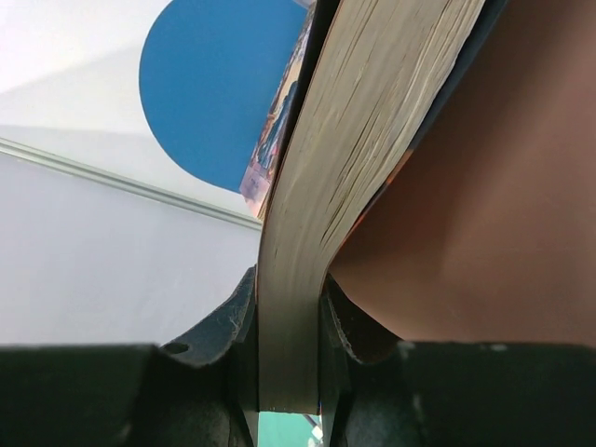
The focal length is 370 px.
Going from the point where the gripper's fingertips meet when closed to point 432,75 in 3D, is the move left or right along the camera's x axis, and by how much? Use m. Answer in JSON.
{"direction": "right", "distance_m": 0.035}

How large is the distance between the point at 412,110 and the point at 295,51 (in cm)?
30.4

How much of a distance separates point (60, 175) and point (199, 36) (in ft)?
2.51

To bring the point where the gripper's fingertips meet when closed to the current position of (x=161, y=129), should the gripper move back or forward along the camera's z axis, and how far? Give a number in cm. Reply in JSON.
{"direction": "forward", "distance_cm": 20.3}

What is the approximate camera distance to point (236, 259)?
1.11 metres

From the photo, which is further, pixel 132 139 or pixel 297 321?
pixel 132 139

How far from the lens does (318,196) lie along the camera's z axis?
0.319 ft

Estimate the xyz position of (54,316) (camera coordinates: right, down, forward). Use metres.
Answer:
(-0.578, 0.219, 0.861)

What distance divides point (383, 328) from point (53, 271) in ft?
3.28

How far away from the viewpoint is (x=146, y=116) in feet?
1.13

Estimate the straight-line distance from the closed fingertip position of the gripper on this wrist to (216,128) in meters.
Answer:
0.26

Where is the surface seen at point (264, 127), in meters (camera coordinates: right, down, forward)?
(-0.032, -0.099, 0.372)

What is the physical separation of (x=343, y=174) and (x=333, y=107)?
0.67 inches

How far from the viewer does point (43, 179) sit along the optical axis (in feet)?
2.91

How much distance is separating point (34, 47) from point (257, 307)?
0.62 metres

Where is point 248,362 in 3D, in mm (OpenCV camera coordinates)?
(-12, 34, 89)

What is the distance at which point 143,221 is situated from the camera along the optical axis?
0.99m

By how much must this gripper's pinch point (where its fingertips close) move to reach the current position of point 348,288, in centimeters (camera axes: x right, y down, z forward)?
(2.4, 0.6, 0.5)

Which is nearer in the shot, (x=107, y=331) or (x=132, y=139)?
(x=132, y=139)

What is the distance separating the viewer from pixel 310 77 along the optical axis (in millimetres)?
88

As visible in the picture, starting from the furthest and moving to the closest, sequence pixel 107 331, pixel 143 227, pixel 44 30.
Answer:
pixel 143 227 → pixel 107 331 → pixel 44 30

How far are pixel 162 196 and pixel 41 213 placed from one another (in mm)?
287

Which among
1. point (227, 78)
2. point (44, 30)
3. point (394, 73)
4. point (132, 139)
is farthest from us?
point (132, 139)

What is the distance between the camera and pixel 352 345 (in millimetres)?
74

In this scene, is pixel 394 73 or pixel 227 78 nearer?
pixel 394 73

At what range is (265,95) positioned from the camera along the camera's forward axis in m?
0.38

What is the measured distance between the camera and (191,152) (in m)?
0.37
